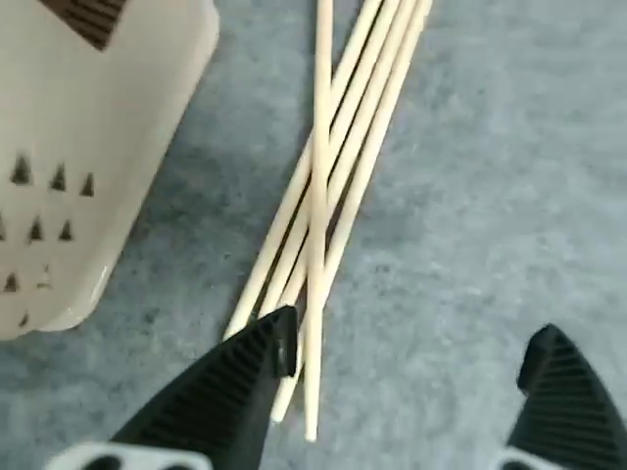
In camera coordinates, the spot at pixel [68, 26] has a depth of 9.9 cm.
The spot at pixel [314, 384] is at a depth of 16.2 cm.
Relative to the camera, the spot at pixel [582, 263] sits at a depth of 16.7 cm.
